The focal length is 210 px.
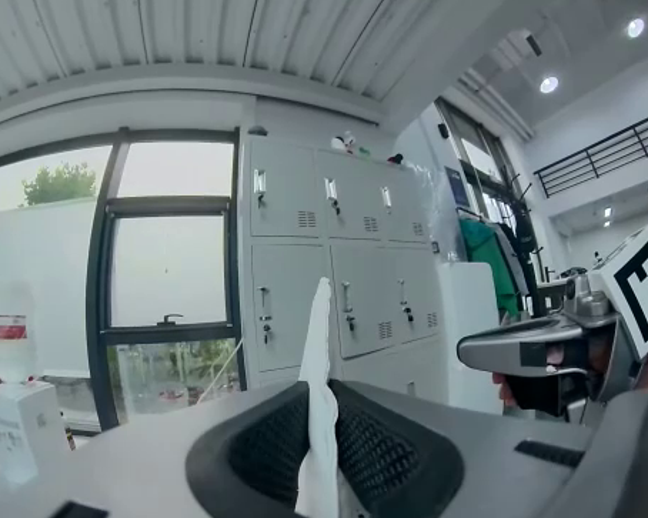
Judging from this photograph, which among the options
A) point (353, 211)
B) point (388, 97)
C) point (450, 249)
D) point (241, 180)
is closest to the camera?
point (241, 180)

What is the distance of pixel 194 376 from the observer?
3.924 ft

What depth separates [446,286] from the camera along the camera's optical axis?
102.3 cm

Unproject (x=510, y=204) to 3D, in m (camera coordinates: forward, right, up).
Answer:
(3.444, 3.610, 1.113)

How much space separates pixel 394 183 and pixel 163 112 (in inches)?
69.85

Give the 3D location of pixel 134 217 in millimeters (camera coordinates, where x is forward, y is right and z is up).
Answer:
(1195, -1299, 311)

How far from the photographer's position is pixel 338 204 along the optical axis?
2.983ft

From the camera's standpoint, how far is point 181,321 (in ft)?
3.90

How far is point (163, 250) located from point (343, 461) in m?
1.59

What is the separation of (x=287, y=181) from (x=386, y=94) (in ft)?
5.89

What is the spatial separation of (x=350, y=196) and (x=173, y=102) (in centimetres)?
153.7

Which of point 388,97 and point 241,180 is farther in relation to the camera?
point 388,97

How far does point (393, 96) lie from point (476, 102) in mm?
3484

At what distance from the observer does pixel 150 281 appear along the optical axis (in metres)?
1.16

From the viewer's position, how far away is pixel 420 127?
2.24 meters

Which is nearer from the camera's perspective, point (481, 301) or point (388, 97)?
point (481, 301)

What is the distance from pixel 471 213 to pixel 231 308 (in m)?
2.19

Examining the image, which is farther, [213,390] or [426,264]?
[213,390]

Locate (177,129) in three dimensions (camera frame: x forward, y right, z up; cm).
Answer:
(147.4, -121.5, 112.3)

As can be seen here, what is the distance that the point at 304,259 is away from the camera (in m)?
0.79

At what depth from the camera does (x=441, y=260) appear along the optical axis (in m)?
1.10

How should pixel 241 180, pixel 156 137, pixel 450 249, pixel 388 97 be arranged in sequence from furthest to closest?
pixel 388 97
pixel 156 137
pixel 450 249
pixel 241 180

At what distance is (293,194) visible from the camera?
836 millimetres
